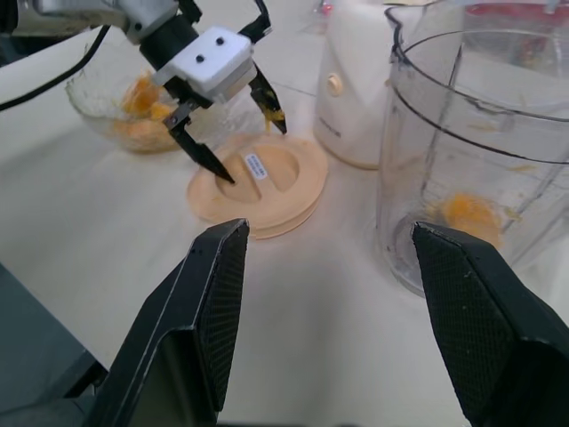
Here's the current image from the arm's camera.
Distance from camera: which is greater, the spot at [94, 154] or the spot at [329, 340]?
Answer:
The spot at [94, 154] is further.
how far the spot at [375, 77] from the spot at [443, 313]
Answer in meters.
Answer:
About 0.269 m apart.
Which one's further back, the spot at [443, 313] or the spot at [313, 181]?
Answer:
I'd go with the spot at [313, 181].
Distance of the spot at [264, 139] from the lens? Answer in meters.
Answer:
0.382 m or so.
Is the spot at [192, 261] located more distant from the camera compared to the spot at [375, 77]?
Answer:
Nope.
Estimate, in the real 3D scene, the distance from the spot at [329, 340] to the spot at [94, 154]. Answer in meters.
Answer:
That's roughly 0.332 m.
